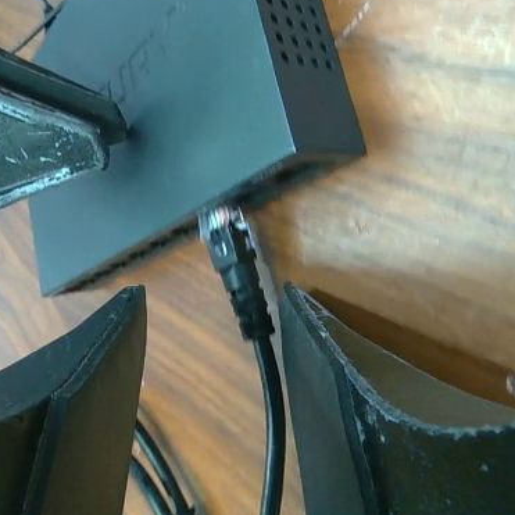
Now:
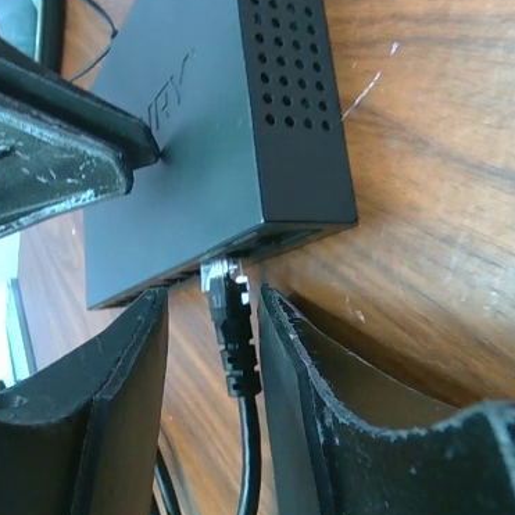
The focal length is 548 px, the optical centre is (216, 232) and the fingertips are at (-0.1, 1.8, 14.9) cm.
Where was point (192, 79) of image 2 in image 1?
[181, 31]
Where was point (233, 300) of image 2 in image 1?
[239, 245]
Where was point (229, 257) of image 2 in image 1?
[231, 204]
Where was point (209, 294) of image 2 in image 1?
[210, 244]
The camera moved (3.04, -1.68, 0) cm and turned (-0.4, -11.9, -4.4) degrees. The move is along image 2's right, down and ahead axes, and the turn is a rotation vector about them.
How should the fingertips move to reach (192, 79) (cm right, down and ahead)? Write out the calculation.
Same point in image 1: (181, 31)
Lens distortion: small
Without the rotation = (181, 31) rotated by (0.4, 11.9, 4.4) degrees = (311, 27)
Shift in x = 311 - 192 = 119 px
Pixels from centre = 311 - 216 = 95 px
Depth = (focal length × move right - pixels from centre × move ahead) / shift = (548 × 3.04 - 95 × 0) / 119 = (1665.92 - 0) / 119 = 1665.92 / 119 = 14.0 cm
Right of the camera = (x - centre x) × depth / focal length = (192 - 216) × 14.0 / 548 = -0.6 cm
Down from the camera = (y - centre y) × depth / focal length = (79 - 232) × 14.0 / 548 = -3.9 cm
Offset = (right, down, depth) - fingertips = (-0.6, -3.9, 14.0) - (-0.1, 1.8, 14.9) = (-0.5, -5.7, -0.9) cm
Is that point where the fingertips would close? no
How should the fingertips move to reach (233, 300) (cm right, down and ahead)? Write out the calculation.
Same point in image 1: (239, 245)
Lens distortion: small
Without the rotation = (239, 245) rotated by (0.4, 11.9, 4.4) degrees = (355, 248)
Shift in x = 355 - 233 = 122 px
Pixels from centre = 355 - 216 = 139 px
Depth = (focal length × move right - pixels from centre × move ahead) / shift = (548 × 3.04 - 139 × 0) / 122 = (1665.92 - 0) / 122 = 1665.92 / 122 = 13.7 cm
Right of the camera = (x - centre x) × depth / focal length = (233 - 216) × 13.7 / 548 = 0.4 cm
Down from the camera = (y - centre y) × depth / focal length = (300 - 232) × 13.7 / 548 = 1.7 cm
Offset = (right, down, depth) - fingertips = (0.4, 1.7, 13.7) - (-0.1, 1.8, 14.9) = (0.5, -0.1, -1.2) cm
Is that point where the fingertips would close? maybe
